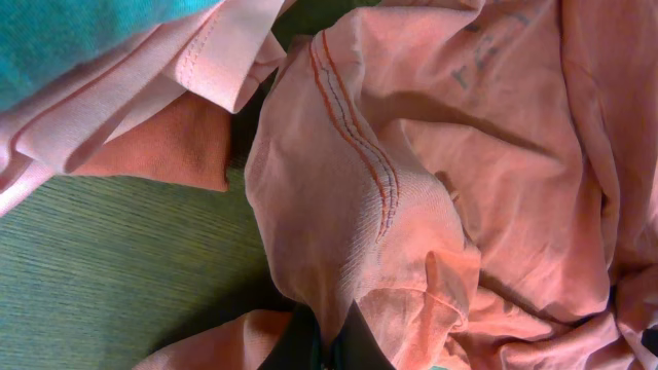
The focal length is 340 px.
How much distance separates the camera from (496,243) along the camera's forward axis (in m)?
0.258

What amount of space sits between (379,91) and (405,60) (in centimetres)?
2.3

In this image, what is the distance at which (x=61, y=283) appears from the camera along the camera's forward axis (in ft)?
0.517

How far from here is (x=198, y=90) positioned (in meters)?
0.105

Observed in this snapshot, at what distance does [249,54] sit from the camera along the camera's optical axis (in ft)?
0.340

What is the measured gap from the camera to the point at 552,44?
0.234 metres

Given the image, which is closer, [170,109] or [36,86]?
[36,86]

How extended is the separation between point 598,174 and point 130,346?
35.1cm

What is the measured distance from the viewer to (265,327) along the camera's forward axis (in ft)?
0.600

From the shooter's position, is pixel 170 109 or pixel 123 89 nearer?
pixel 123 89

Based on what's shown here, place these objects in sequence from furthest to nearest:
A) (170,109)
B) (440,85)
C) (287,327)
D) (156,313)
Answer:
(440,85) > (156,313) > (170,109) > (287,327)

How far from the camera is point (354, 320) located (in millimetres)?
72

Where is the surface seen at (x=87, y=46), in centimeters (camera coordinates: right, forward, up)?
(-5.5, 7.4, 3.1)

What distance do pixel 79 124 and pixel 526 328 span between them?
1.104ft

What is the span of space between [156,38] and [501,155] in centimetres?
22.7

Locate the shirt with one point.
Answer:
(350, 206)

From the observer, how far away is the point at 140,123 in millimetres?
125

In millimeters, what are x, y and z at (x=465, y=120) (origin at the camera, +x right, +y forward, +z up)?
(90, 223, 44)
